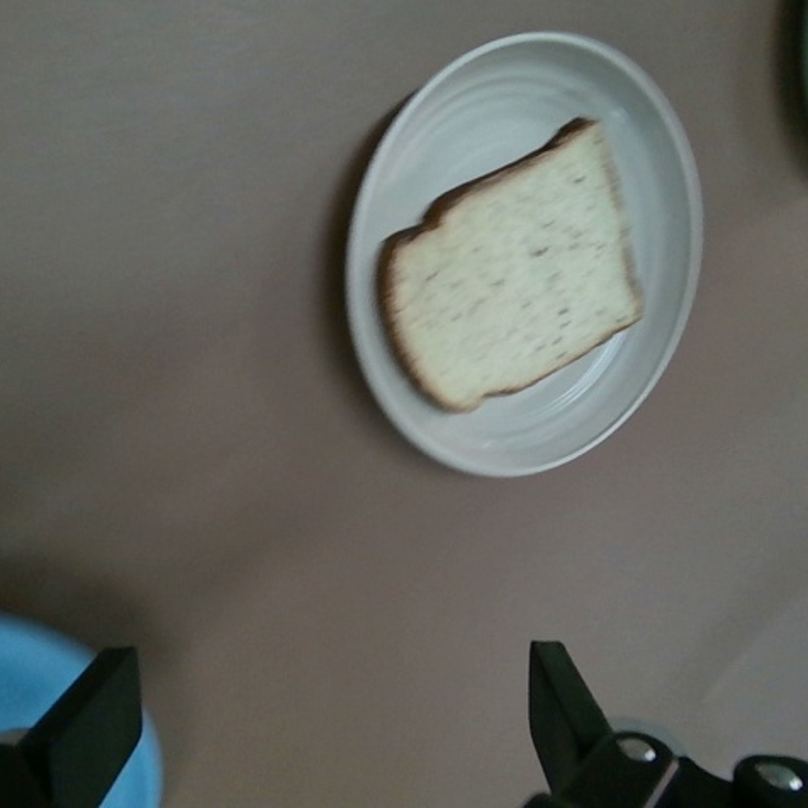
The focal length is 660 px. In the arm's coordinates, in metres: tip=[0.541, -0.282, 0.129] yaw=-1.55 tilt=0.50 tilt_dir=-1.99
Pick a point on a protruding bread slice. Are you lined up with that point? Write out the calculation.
Protruding bread slice: at (513, 280)
Where the gripper would land: (212, 467)
Offset right in the image ~ 0.150 m
Offset up in the image ~ 0.072 m
Image right, in the arm's axes = (cos(yaw), sin(yaw)) = (cos(-1.55), sin(-1.55)) = (0.021, -1.000)
Image up, in the arm's axes = (-sin(yaw), cos(yaw)) = (1.000, 0.021)
Move = offset right * image right + offset up * image up = 0.150 * (0.021, -1.000) + 0.072 * (1.000, 0.021) = (0.075, -0.148) m
Target = tip + move = (0.541, -0.282) + (0.075, -0.148) = (0.616, -0.430) m
Length of the move = sqrt(0.075**2 + (-0.148)**2) = 0.166 m
Lined up (within 0.02 m)? 0.166 >= 0.02, so no
